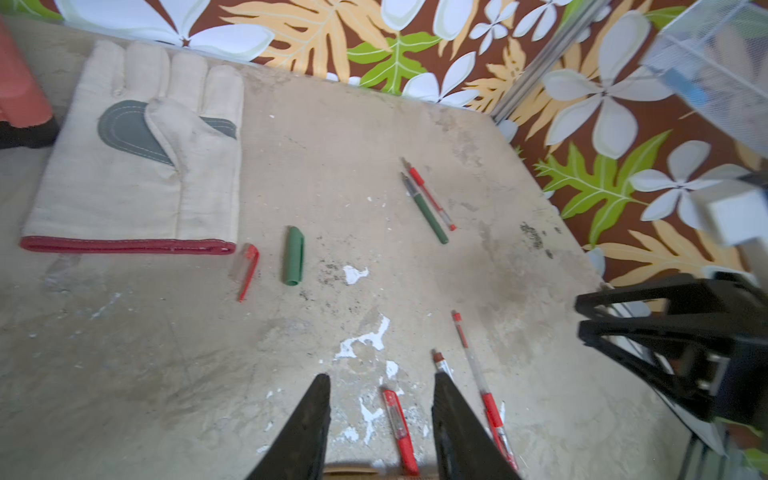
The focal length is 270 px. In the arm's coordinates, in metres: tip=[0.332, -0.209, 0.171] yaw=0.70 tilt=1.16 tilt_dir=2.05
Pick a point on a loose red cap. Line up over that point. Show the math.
Loose red cap: at (247, 268)
Spot straight below the gripper: (292, 424)
Offset right in the image: about -0.063 m
Offset up in the image: about 0.111 m
Image right, in the arm's axes = (cos(yaw), sin(yaw)) = (cos(0.70), sin(0.70)) = (0.765, 0.644)
Image up, in the arm's axes = (-sin(yaw), cos(yaw)) = (-0.644, 0.765)
Move = offset right * image right + offset up * image up = -0.063 * (0.765, 0.644) + 0.111 * (-0.644, 0.765) = (-0.120, 0.044) m
New position = tip + move = (0.332, -0.209) + (-0.120, 0.044) = (0.212, -0.165) m
Distance to move = sqrt((-0.120)^2 + 0.044^2) = 0.128 m
Lined up before the move (within 0.02 m)? 0.128 >= 0.02, so no
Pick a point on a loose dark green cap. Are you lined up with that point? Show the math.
Loose dark green cap: at (293, 256)
Spot straight below the gripper: (292, 424)
Offset right in the image: about -0.027 m
Offset up in the image: about 0.128 m
Image right, in the arm's axes = (cos(yaw), sin(yaw)) = (cos(0.70), sin(0.70)) = (0.765, 0.644)
Image up, in the arm's axes = (-sin(yaw), cos(yaw)) = (-0.644, 0.765)
Move = offset right * image right + offset up * image up = -0.027 * (0.765, 0.644) + 0.128 * (-0.644, 0.765) = (-0.103, 0.081) m
New position = tip + move = (0.332, -0.209) + (-0.103, 0.081) = (0.229, -0.128) m
Distance to move = sqrt((-0.103)^2 + 0.081^2) = 0.131 m
Lined up (within 0.02 m)? 0.131 >= 0.02, so no
